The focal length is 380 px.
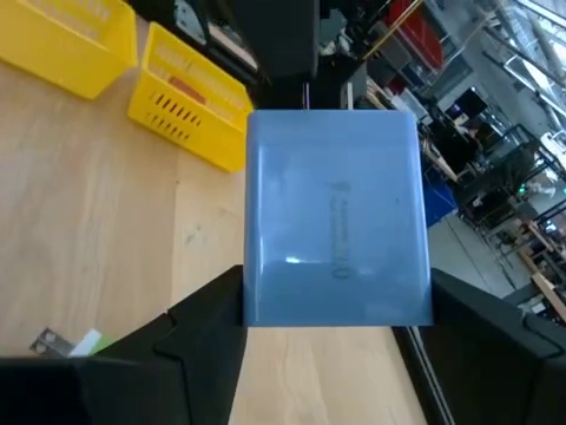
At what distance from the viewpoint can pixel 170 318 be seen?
7.2 cm

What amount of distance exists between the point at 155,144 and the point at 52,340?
0.693 feet

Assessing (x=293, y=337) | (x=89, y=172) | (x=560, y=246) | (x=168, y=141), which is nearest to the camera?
(x=89, y=172)

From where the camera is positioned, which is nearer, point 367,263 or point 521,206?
point 367,263

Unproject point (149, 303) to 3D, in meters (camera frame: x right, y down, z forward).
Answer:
(-0.088, 0.060, 0.253)

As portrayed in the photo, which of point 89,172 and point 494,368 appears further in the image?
point 89,172

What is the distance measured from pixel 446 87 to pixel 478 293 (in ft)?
17.045

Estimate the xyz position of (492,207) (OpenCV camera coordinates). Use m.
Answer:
(2.563, -0.064, 4.588)

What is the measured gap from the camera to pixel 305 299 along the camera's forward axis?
88 mm

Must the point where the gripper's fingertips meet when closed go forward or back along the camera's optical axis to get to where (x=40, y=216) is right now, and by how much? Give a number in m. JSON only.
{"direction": "forward", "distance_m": 0.129}

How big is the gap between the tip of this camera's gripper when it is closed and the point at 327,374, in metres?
0.256

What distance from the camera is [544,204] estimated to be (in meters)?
4.359

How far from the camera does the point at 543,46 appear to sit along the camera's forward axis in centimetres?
411.1

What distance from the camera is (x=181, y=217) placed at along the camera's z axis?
0.328 metres

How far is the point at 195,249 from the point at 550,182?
508.9 centimetres

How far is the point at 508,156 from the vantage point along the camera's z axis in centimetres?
430.4

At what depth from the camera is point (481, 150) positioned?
4.309 meters

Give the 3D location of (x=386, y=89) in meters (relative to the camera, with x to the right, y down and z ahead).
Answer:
(0.821, -0.978, 3.014)

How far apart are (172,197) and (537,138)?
507.2 centimetres

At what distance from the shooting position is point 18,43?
11.28 inches

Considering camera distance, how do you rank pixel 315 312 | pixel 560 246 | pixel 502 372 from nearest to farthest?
pixel 502 372, pixel 315 312, pixel 560 246

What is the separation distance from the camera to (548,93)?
4.167 meters

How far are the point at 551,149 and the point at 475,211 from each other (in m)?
1.067

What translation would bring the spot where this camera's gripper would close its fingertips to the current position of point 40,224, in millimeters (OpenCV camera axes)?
(-161, -12, 126)

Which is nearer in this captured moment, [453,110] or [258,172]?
[258,172]

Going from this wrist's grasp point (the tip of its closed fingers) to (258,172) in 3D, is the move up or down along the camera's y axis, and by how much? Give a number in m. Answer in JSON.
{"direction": "up", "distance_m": 0.029}

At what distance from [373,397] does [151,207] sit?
0.266 meters
